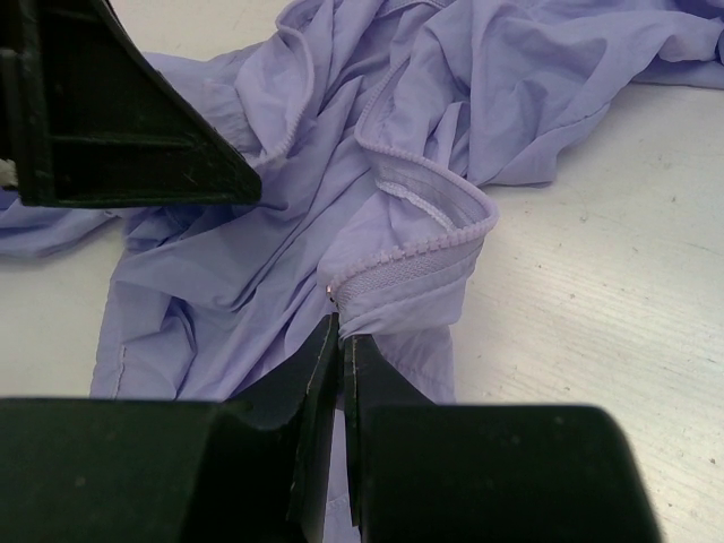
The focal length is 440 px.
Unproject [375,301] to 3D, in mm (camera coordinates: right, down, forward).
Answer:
(4, 7, 132)

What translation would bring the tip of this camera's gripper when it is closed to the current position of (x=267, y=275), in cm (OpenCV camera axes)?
(-5.0, -1.8, 11.6)

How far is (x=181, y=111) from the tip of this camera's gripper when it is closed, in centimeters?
10.5

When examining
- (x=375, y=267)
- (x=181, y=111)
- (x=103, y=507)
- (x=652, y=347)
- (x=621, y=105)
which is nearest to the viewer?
(x=103, y=507)

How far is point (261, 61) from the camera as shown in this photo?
0.834 ft

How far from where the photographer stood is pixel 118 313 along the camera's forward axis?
269mm

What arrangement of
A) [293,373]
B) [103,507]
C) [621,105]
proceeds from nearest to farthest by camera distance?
[103,507] < [293,373] < [621,105]

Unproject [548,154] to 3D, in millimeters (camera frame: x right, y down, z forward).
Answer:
(102, -68, 243)

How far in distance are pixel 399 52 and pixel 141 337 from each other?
0.243 m

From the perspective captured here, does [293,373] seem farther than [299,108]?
No

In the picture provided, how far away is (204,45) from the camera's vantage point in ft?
1.428

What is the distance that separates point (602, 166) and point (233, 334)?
0.239 meters

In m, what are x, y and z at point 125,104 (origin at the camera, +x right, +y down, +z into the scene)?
(-0.087, -0.064, 0.160)

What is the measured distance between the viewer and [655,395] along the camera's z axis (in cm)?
20.7

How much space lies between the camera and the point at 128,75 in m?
0.158

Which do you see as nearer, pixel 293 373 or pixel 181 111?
pixel 293 373

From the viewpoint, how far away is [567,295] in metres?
0.237

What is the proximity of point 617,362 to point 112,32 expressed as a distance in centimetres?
25.4

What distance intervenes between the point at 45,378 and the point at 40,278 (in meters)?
0.092

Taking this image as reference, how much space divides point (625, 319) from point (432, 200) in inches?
4.66

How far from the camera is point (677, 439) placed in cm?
19.8

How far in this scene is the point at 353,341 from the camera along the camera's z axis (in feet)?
0.395

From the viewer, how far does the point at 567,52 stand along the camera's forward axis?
0.236m

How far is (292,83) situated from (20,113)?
14.4cm

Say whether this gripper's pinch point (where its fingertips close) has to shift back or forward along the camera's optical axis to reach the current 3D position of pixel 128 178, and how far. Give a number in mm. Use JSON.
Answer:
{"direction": "forward", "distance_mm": 20}

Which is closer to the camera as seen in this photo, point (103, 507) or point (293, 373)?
point (103, 507)

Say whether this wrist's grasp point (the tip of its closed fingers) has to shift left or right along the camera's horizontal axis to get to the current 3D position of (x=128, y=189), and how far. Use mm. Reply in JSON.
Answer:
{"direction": "left", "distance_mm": 84}
